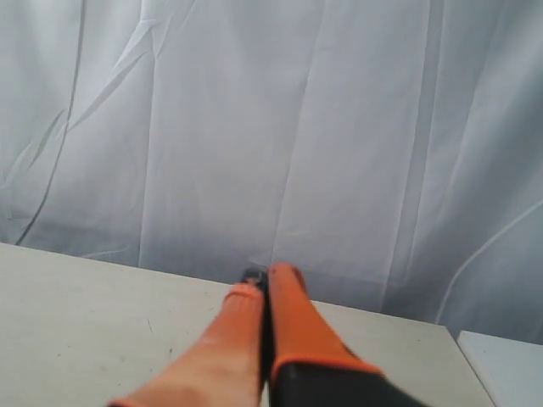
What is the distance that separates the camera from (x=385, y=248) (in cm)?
75.8

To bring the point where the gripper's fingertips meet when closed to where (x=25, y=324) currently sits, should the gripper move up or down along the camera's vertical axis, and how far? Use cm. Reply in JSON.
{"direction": "down", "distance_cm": 14.5}

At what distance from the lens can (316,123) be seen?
68.1 cm

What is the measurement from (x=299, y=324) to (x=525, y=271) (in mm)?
825

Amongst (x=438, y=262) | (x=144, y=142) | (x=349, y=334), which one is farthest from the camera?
(x=438, y=262)

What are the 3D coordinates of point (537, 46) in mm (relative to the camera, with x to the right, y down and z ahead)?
(388, -203, 612)

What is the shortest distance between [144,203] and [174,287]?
167mm

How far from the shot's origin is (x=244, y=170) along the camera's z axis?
722 millimetres

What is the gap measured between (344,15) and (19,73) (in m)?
0.525

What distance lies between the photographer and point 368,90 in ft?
2.146

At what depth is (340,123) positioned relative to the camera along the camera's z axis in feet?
2.226

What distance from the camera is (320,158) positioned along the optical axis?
70.5cm

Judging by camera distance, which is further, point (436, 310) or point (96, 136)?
point (436, 310)

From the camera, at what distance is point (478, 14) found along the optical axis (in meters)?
0.603

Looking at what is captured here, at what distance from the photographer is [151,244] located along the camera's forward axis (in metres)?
0.776

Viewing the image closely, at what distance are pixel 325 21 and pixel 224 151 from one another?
10.20 inches

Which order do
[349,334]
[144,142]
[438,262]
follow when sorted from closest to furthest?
1. [349,334]
2. [144,142]
3. [438,262]

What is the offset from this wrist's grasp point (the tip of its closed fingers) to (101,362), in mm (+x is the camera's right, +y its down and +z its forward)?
(-202, 180, 387)

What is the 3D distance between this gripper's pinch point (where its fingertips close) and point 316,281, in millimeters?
689

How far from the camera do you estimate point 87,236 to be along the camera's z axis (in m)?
0.779

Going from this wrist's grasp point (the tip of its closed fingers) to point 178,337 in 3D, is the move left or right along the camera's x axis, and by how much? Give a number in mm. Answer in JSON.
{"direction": "left", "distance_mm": 125}

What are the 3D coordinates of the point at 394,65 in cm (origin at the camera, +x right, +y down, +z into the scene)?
(18.7, -18.3, 63.7)

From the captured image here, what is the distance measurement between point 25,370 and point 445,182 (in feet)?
2.138

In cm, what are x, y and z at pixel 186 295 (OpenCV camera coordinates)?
(-13.3, 17.4, 66.5)

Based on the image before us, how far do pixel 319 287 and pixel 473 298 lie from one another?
0.289 m
